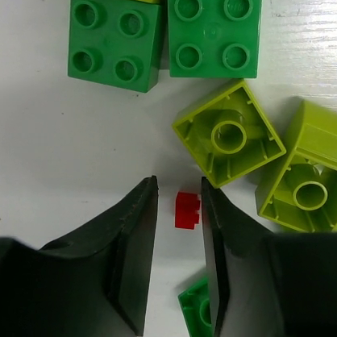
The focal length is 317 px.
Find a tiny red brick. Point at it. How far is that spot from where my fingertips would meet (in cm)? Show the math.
Where the fingertips would meet: at (178, 185), depth ≈ 14.9 cm
Tiny red brick: at (187, 210), depth ≈ 14.9 cm
Forward = object depth - fingertip depth = 14.9 - 14.9 = 0.0 cm
Right of the fingertips ≈ 0.4 cm
Down from the fingertips ≈ 1.2 cm
Straight-line distance = √(forward² + right² + down²) = √(0.0² + 0.4² + 1.2²) = 1.3 cm
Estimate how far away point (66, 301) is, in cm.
5.2
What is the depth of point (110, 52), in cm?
11.4
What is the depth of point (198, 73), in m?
0.112
